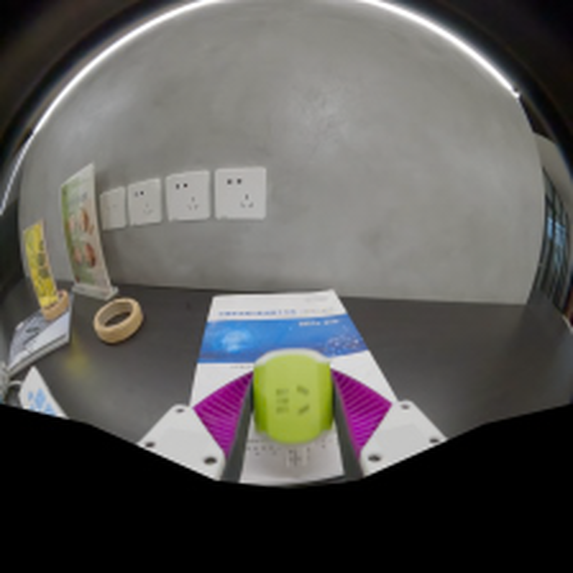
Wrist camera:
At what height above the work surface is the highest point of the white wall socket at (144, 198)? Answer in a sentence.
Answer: It reaches 22.5 cm.
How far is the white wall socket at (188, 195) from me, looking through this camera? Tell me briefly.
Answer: 34.8 cm from the camera.
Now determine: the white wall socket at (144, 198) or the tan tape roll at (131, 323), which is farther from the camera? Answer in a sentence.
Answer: The white wall socket, it's more distant.
